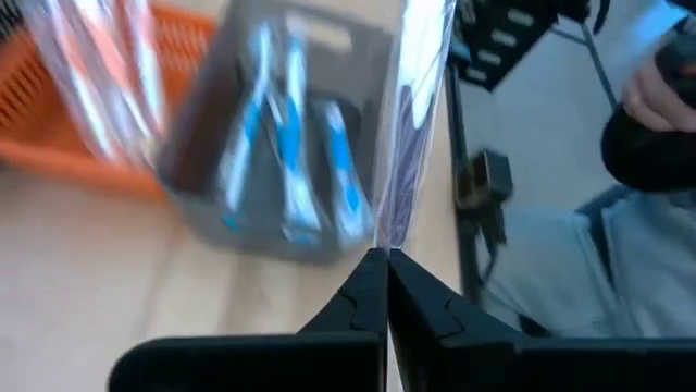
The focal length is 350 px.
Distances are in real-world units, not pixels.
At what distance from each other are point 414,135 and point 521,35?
2.115 feet

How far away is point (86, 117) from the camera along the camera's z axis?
23.3 centimetres

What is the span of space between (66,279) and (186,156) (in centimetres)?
10.6

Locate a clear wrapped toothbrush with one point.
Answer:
(408, 143)

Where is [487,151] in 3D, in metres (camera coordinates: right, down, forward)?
(0.119, -0.041, 0.306)

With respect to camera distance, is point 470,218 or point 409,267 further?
point 470,218

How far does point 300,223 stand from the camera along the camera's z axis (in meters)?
0.26

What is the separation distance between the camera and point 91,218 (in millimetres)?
237

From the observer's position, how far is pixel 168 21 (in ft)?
0.90

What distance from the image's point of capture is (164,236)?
24.5 cm

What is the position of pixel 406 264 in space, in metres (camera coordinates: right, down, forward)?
(0.015, 0.017, 0.093)

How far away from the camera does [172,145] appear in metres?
0.20

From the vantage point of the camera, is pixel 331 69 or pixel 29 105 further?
pixel 331 69

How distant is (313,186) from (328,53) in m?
0.13

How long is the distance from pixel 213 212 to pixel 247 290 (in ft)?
0.19

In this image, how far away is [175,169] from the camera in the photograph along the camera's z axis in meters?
0.20

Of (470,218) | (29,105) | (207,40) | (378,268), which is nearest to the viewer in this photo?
(378,268)

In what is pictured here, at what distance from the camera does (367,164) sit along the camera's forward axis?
1.055 feet
